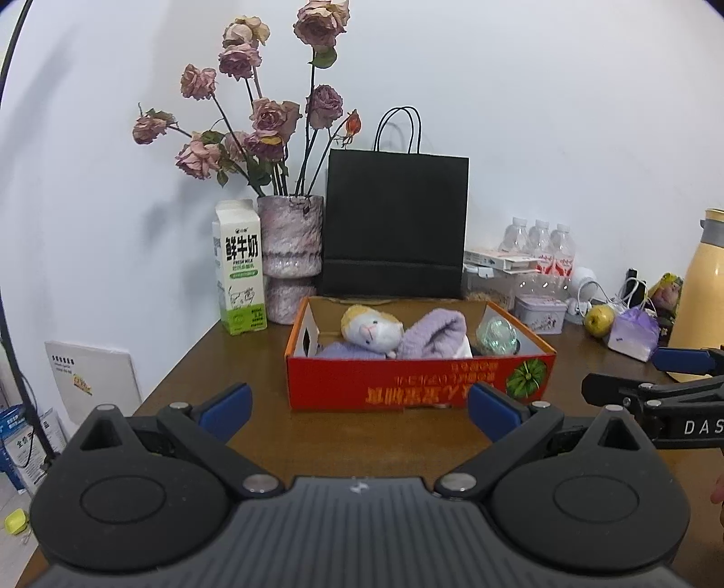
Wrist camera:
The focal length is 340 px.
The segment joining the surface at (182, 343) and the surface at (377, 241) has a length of 54.5 centimetres.
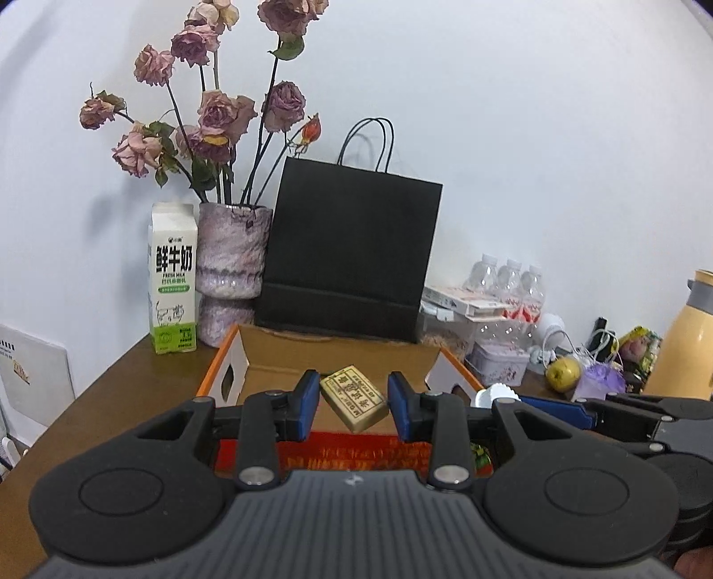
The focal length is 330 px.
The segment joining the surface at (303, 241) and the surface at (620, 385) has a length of 63.6 centimetres.
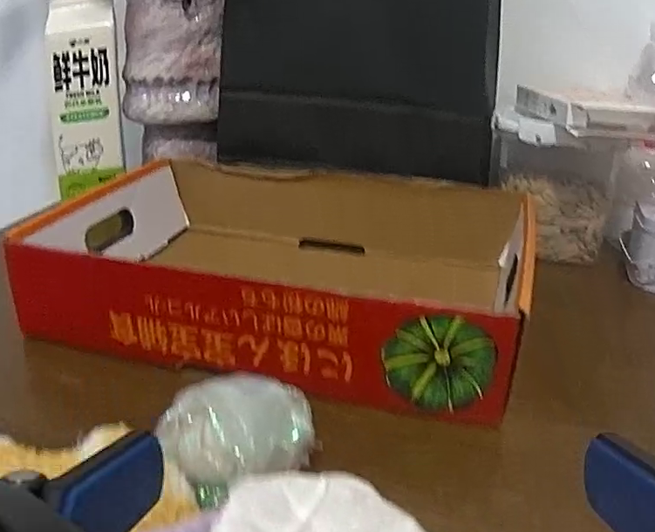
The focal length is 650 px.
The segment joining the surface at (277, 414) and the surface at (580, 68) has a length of 48.8 centimetres.
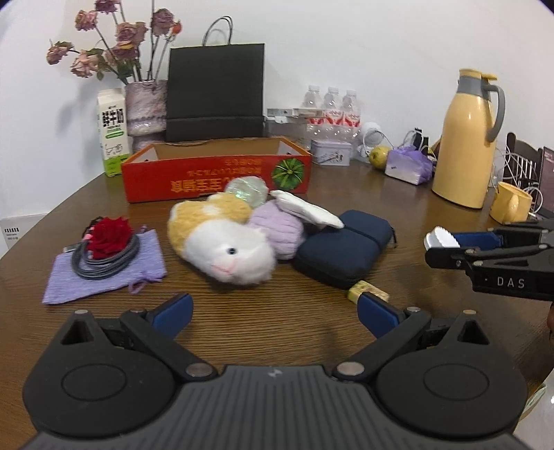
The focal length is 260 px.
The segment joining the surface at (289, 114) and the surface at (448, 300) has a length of 55.3 centimetres.
